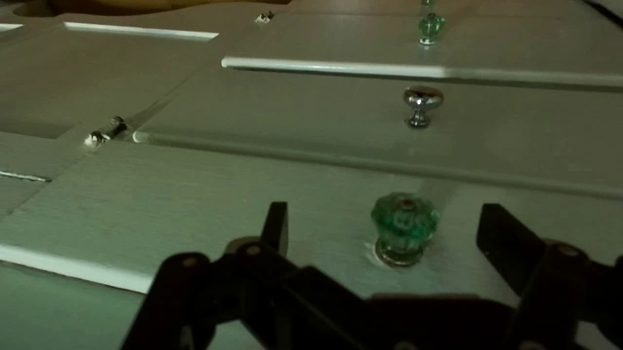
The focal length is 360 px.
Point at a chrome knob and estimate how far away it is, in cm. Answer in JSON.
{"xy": [422, 97], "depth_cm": 26.9}
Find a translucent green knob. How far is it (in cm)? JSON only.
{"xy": [431, 23], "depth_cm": 39.6}
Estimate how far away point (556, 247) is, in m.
0.118
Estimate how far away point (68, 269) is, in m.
0.191
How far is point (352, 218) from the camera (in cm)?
20.3
